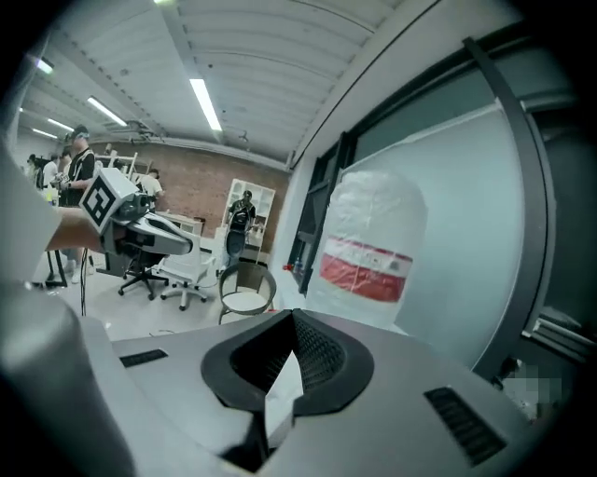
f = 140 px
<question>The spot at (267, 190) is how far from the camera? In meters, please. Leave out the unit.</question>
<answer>3.098</answer>
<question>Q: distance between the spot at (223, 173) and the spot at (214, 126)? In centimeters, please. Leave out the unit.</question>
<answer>131.6</answer>
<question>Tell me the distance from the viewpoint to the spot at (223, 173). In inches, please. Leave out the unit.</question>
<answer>116.3</answer>
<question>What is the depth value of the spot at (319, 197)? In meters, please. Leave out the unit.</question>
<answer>2.217</answer>
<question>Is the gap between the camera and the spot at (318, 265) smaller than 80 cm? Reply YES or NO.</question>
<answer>YES</answer>
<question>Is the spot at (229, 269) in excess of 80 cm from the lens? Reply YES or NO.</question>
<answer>YES</answer>
